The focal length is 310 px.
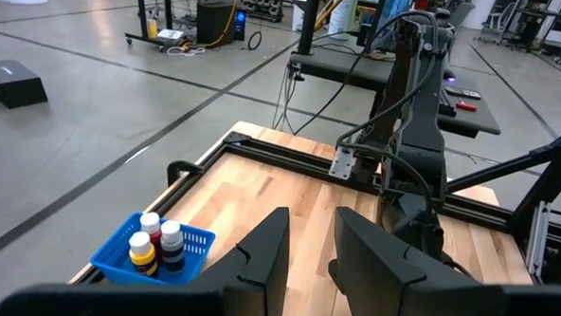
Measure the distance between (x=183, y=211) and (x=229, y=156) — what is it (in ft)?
0.74

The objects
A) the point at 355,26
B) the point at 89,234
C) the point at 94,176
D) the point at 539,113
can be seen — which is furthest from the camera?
the point at 539,113

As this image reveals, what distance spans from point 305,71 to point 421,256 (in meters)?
1.17

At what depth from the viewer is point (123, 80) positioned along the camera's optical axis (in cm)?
322.9

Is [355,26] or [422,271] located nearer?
[422,271]

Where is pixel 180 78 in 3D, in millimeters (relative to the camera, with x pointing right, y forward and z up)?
(-1111, 3449, 884)

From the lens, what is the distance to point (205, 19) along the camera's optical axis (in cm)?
426.2

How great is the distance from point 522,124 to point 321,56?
3.37 meters

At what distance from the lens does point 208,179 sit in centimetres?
72.3

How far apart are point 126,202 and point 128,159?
449 millimetres

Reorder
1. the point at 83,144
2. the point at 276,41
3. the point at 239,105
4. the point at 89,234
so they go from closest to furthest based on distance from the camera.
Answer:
the point at 89,234 < the point at 83,144 < the point at 239,105 < the point at 276,41

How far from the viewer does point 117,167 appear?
2073mm

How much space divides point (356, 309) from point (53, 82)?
12.340 ft

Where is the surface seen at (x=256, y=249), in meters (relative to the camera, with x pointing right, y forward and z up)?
(-0.006, 0.072, -0.021)

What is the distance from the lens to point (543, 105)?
3.94m

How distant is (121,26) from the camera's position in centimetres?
476.4

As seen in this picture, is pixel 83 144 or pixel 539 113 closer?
pixel 83 144

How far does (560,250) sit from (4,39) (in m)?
5.30

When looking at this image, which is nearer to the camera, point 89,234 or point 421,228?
point 421,228

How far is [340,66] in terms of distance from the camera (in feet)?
3.67

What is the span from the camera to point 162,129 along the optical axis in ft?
8.31

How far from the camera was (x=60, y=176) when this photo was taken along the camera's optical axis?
194.4cm

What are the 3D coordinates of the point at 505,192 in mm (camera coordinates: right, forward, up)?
(1735, 2308, -263)
